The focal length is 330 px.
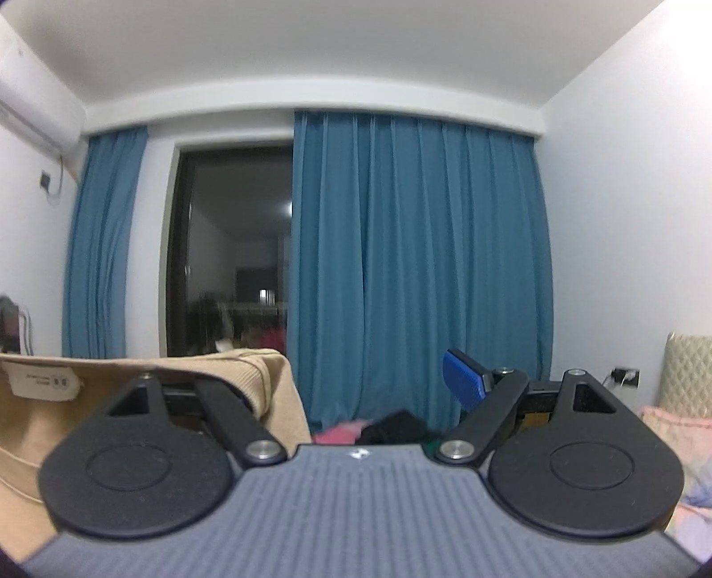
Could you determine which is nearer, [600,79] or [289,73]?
[600,79]

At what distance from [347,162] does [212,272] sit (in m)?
1.050

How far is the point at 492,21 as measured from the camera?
1.177 metres

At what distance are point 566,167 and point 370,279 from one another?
138.5cm

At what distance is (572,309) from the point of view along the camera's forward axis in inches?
66.48

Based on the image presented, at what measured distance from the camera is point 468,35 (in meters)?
1.316

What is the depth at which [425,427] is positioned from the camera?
1581 millimetres

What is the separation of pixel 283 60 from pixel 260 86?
0.743 feet

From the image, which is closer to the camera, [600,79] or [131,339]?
[600,79]

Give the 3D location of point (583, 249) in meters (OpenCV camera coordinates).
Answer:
(1.257, -0.170, 1.577)

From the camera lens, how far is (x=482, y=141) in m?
1.951

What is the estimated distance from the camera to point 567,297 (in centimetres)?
173.8

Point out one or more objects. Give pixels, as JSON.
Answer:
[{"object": "padded headboard", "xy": [688, 374]}]

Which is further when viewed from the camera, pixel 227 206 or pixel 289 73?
pixel 227 206

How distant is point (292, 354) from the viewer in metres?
1.646

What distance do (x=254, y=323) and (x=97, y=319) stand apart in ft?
3.444

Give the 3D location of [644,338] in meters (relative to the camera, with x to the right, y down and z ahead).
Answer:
(1.318, 0.279, 1.109)

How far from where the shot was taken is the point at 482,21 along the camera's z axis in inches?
47.01
